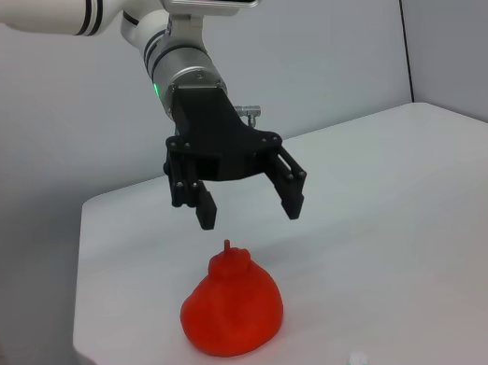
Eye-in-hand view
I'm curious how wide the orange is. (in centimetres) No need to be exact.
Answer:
Just about 7 cm.
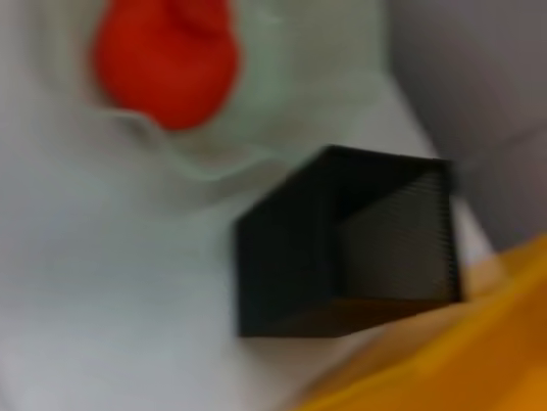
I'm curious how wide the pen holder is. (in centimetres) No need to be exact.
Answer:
Just about 12 cm.
